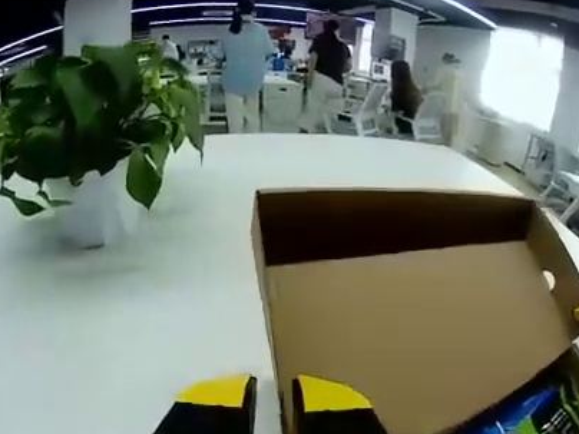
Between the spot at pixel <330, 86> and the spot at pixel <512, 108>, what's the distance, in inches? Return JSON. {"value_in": 129.5}
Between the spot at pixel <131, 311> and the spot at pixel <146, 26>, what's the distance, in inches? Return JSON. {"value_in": 264.4}
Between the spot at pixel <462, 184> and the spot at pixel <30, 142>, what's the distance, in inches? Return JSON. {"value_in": 36.9}
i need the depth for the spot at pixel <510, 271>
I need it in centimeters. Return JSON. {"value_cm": 22.1}
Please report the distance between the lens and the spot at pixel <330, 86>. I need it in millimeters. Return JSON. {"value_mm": 2706}
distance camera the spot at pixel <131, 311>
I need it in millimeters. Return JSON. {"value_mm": 296}
